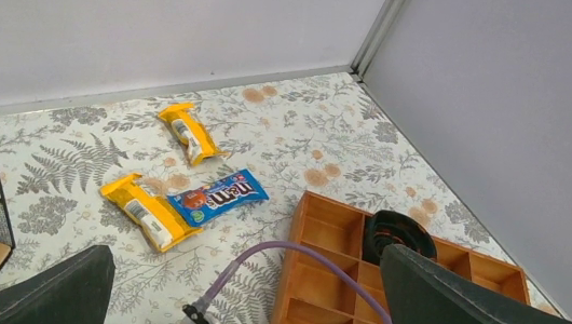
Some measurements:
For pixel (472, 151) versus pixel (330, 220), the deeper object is pixel (472, 151).
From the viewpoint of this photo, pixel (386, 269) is 0.144 m away.
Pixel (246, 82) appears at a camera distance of 0.870 m.
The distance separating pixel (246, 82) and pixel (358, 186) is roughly 0.285 m.
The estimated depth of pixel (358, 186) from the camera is 0.773 m.
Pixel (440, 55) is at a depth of 0.900 m.
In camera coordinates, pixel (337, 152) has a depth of 0.813 m.
